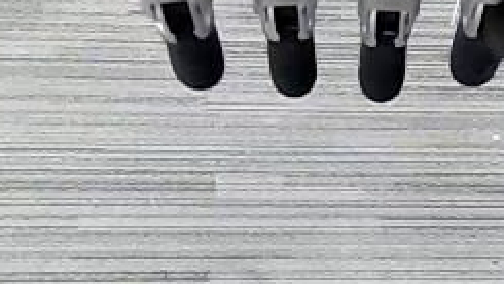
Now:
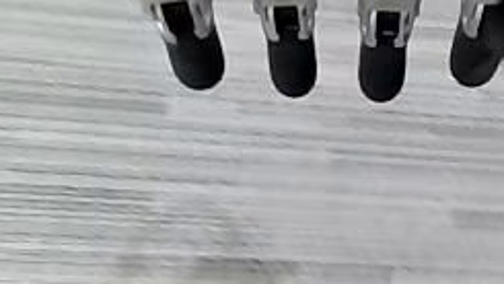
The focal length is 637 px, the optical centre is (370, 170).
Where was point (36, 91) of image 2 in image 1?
[91, 179]
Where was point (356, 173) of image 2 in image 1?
[408, 239]
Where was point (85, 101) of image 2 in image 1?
[139, 186]
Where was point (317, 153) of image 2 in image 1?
[368, 220]
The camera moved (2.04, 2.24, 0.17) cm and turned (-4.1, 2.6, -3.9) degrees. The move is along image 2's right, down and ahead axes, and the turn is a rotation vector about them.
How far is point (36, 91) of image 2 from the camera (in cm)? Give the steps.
Same point in image 1: (91, 179)
Lens distortion: small
With the camera's turn undone = (91, 179) rotated by (4.1, -2.6, 3.9) degrees = (57, 113)
Shift in y = 113 - 91 = 22 px
Pixels from centre = 113 - 170 = -57 px
Depth = (focal length * move down - pixels from centre * move ahead) / shift = (637 * 2.24 - (-57) * 0.17) / 22 = (1426.88 - (-9.69)) / 22 = 1436.57 / 22 = 65.3 cm
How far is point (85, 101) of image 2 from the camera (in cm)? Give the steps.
Same point in image 1: (139, 186)
Lens distortion: small
With the camera's turn undone = (139, 186) rotated by (4.1, -2.6, 3.9) degrees = (106, 123)
Shift in y = 123 - 101 = 22 px
Pixels from centre = 123 - 170 = -47 px
Depth = (focal length * move down - pixels from centre * move ahead) / shift = (637 * 2.24 - (-47) * 0.17) / 22 = (1426.88 - (-7.99)) / 22 = 1434.87 / 22 = 65.2 cm
